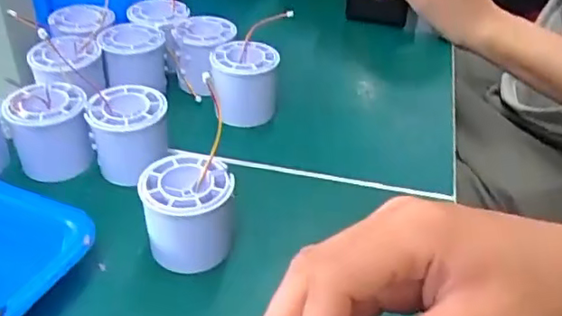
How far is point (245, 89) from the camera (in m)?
0.469
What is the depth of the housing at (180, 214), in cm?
36.5
